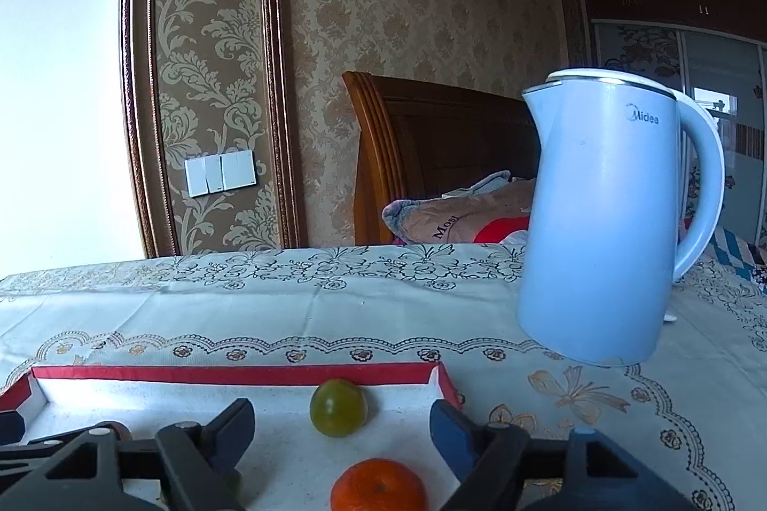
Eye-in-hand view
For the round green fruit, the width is 3cm.
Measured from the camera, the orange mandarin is 16cm away.
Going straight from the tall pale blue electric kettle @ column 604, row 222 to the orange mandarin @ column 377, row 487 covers 25cm.
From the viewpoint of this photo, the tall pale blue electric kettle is 25cm away.
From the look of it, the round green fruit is 22cm from the camera.
